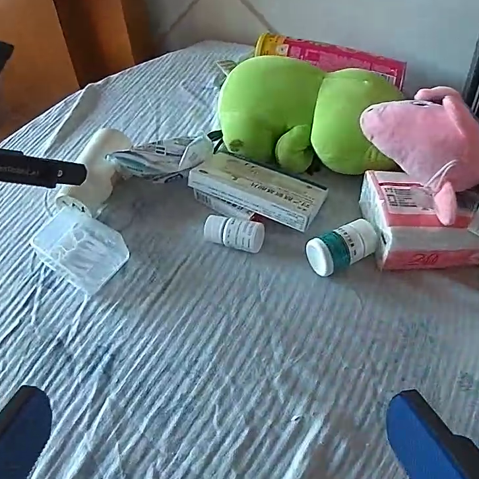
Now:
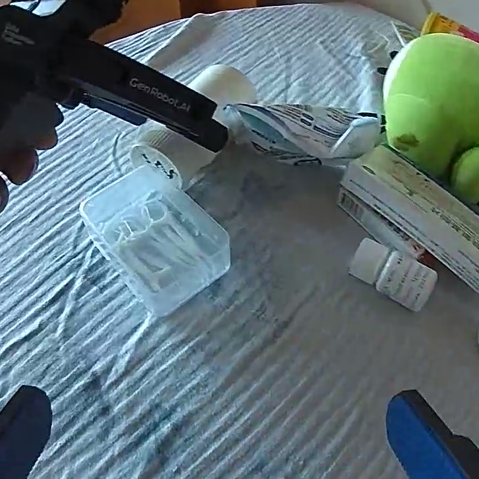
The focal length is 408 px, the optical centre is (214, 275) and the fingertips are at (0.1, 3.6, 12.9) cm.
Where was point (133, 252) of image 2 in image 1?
[69, 262]
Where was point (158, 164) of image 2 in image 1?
[73, 205]
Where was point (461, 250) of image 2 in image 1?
[275, 204]
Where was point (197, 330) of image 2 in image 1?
[116, 297]
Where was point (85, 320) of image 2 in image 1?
[48, 310]
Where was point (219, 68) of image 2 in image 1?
[103, 129]
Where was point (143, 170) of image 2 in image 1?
[65, 211]
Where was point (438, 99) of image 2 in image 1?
[247, 108]
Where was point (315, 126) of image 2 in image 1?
[167, 153]
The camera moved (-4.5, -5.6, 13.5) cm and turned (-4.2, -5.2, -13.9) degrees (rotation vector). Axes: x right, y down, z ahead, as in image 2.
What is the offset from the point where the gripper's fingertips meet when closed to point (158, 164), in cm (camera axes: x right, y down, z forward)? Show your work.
Match in image 1: (73, 205)
Lens distortion: too large to triangulate
Estimated depth ≈ 25.2 cm
Right of the camera ≈ -3.6 cm
Down from the camera ≈ -7.1 cm
Offset = (right, down, depth) - fingertips = (-3.6, -7.1, 25.2) - (0.1, 3.6, 12.9) = (-3.7, -10.7, 12.3) cm
Between the fingers? no
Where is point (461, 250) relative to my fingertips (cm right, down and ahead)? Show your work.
Match in image 1: (275, 204)
Lens distortion: too large to triangulate
Estimated depth ≈ 20.9 cm
Right of the camera ≈ 14.6 cm
Down from the camera ≈ -1.5 cm
Offset = (right, down, depth) - fingertips = (14.6, -1.5, 20.9) - (0.1, 3.6, 12.9) = (14.5, -5.1, 8.0) cm
Between the fingers? no
